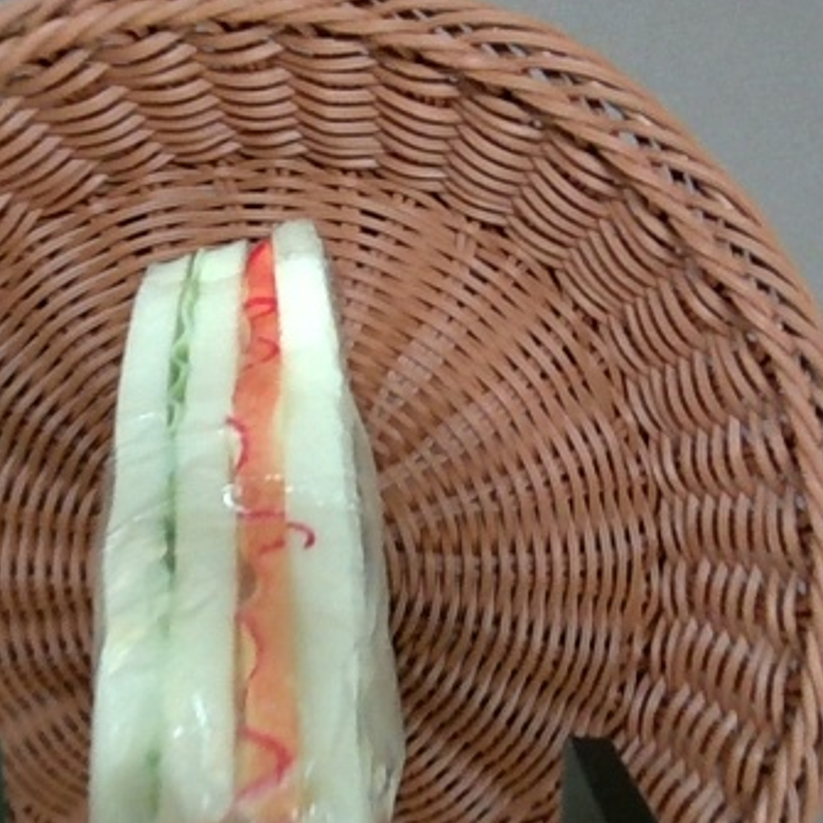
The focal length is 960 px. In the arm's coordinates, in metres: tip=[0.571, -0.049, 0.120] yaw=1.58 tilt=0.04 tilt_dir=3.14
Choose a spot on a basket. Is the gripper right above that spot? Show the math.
Basket: at (625, 460)
Spot straight below the gripper: (289, 752)
Offset right in the image: about 0.087 m
Offset up in the image: about 0.034 m
Image right, in the arm's axes = (cos(yaw), sin(yaw)) = (cos(1.58), sin(1.58)) = (-0.009, 1.000)
Image up, in the arm's axes = (-sin(yaw), cos(yaw)) = (-1.000, -0.009)
Move = offset right * image right + offset up * image up = 0.087 * (-0.009, 1.000) + 0.034 * (-1.000, -0.009) = (-0.035, 0.087) m
Target = tip + move = (0.571, -0.049) + (-0.035, 0.087) = (0.536, 0.038) m
Length of the move = sqrt((-0.035)^2 + 0.087^2) = 0.094 m
Lined up (within 0.02 m)? 0.094 >= 0.02, so no
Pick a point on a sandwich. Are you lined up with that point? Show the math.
Sandwich: at (234, 608)
Spot straight below the gripper: (289, 752)
Offset right in the image: about -0.010 m
Offset up in the image: about 0.023 m
Image right, in the arm's axes = (cos(yaw), sin(yaw)) = (cos(1.58), sin(1.58)) = (-0.009, 1.000)
Image up, in the arm's axes = (-sin(yaw), cos(yaw)) = (-1.000, -0.009)
Move = offset right * image right + offset up * image up = -0.010 * (-0.009, 1.000) + 0.023 * (-1.000, -0.009) = (-0.023, -0.010) m
Target = tip + move = (0.571, -0.049) + (-0.023, -0.010) = (0.548, -0.059) m
Length of the move = sqrt((-0.023)^2 + (-0.010)^2) = 0.025 m
Lined up (within 0.02 m)? 0.025 >= 0.02, so no
